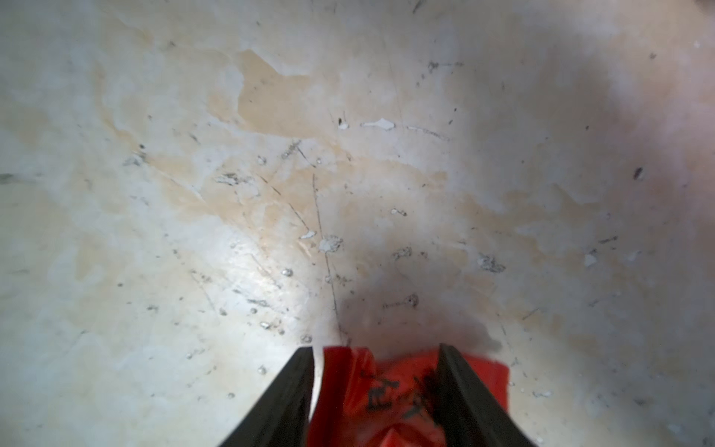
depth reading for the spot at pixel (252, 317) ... 4.5 in
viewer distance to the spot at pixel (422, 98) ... 4.3 in
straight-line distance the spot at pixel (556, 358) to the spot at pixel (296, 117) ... 6.6 in
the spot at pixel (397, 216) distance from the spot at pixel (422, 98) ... 1.9 in
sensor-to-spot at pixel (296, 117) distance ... 4.2 in
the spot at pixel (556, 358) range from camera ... 5.1 in
